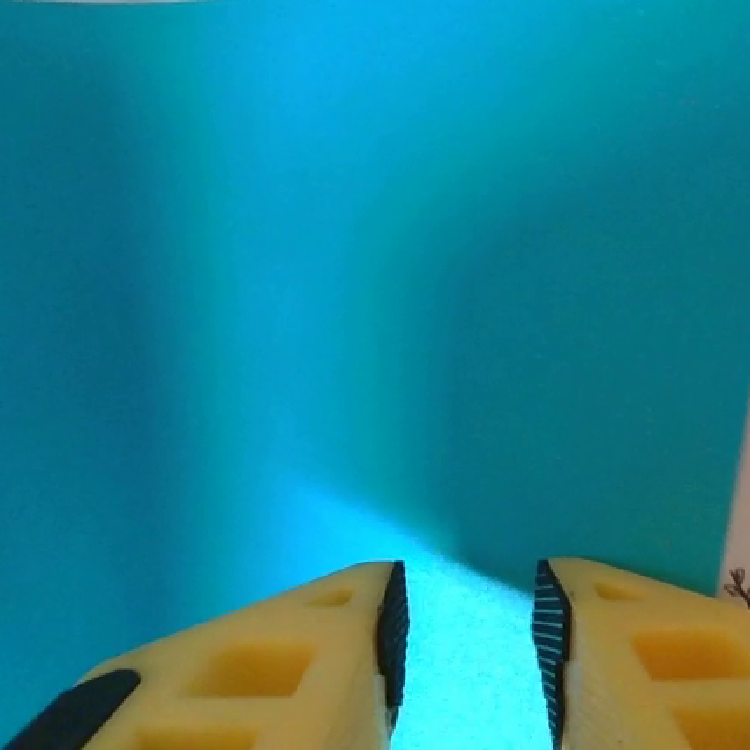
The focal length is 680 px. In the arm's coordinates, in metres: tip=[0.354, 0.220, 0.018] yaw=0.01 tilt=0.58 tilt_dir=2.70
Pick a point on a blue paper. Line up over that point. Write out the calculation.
Blue paper: pixel (414, 252)
Spot straight below the gripper: (491, 574)
Gap right in the image ~ -0.010 m
Gap up in the image ~ 0.046 m
Image right, in the arm's axes = (cos(yaw), sin(yaw)) = (cos(0.01), sin(0.01)) = (1.000, 0.010)
Image up, in the arm's axes = (-sin(yaw), cos(yaw)) = (-0.010, 1.000)
Move = gap right * image right + gap up * image up = -0.010 * (1.000, 0.010) + 0.046 * (-0.010, 1.000) = (-0.010, 0.046) m
Target = tip + move = (0.354, 0.220) + (-0.010, 0.046) = (0.344, 0.266) m
Distance to move = sqrt((-0.010)**2 + 0.046**2) = 0.047 m
Lined up before moving (within 0.02 m)? 0.047 >= 0.02, so no
